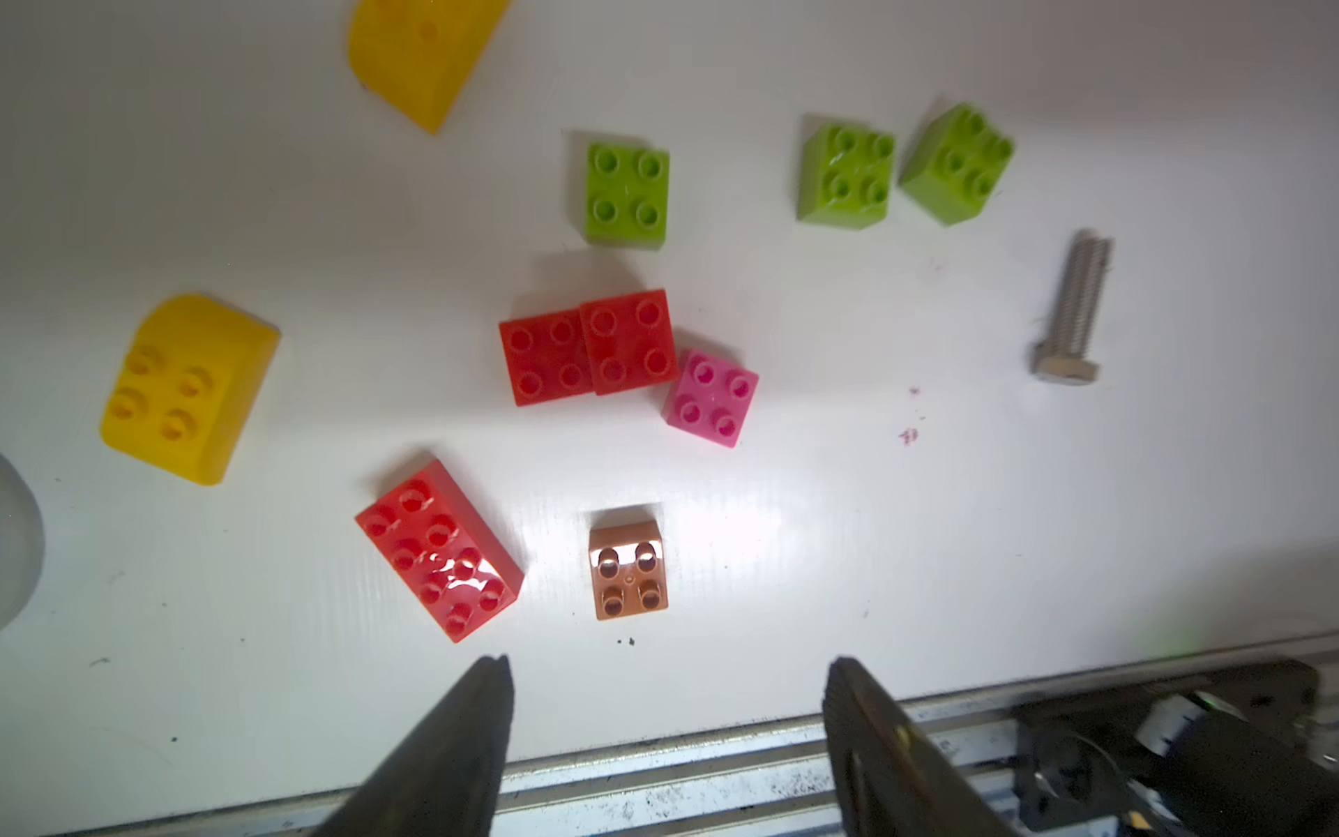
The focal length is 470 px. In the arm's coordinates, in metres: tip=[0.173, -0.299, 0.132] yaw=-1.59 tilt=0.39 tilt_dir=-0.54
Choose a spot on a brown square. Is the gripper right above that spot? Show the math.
Brown square: pixel (626, 572)
Where the gripper would land: (617, 503)
Offset right in the picture: about 0.001 m
Offset up in the picture: about -0.025 m
Picture right, in the arm's axes = (cos(yaw), sin(yaw)) = (cos(-1.59), sin(-1.59)) = (-0.019, -1.000)
Picture up, in the arm's axes = (-sin(yaw), cos(yaw)) = (1.000, -0.019)
Move = offset right * picture right + offset up * picture up = 0.001 * (-0.019, -1.000) + (-0.025) * (1.000, -0.019) = (-0.025, -0.001) m
New position = tip + move = (0.173, -0.299) + (-0.025, -0.001) = (0.148, -0.300) m
Length of the move = sqrt((-0.025)^2 + (-0.001)^2) = 0.025 m
Lined up (within 0.02 m)? 0.025 >= 0.02, so no
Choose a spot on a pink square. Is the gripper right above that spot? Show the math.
Pink square: pixel (710, 396)
Where the gripper would land: (617, 503)
Offset right in the picture: about 0.036 m
Offset up in the picture: about 0.045 m
Picture right, in the arm's axes = (cos(yaw), sin(yaw)) = (cos(-1.59), sin(-1.59)) = (-0.019, -1.000)
Picture up, in the arm's axes = (-sin(yaw), cos(yaw)) = (1.000, -0.019)
Move = offset right * picture right + offset up * picture up = 0.036 * (-0.019, -1.000) + 0.045 * (1.000, -0.019) = (0.044, -0.037) m
New position = tip + move = (0.173, -0.299) + (0.044, -0.037) = (0.217, -0.336) m
Length of the move = sqrt(0.044^2 + (-0.037)^2) = 0.057 m
Lined up (within 0.02 m)? 0.057 >= 0.02, so no
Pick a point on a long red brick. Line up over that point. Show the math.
Long red brick: pixel (438, 552)
Where the gripper would land: (617, 503)
Offset right in the picture: about -0.072 m
Offset up in the picture: about -0.009 m
Picture right, in the arm's axes = (cos(yaw), sin(yaw)) = (cos(-1.59), sin(-1.59)) = (-0.019, -1.000)
Picture up, in the arm's axes = (-sin(yaw), cos(yaw)) = (1.000, -0.019)
Move = offset right * picture right + offset up * picture up = -0.072 * (-0.019, -1.000) + (-0.009) * (1.000, -0.019) = (-0.008, 0.072) m
New position = tip + move = (0.173, -0.299) + (-0.008, 0.072) = (0.165, -0.227) m
Length of the move = sqrt((-0.008)^2 + 0.072^2) = 0.072 m
Lined up already (within 0.02 m)? 0.072 >= 0.02, so no
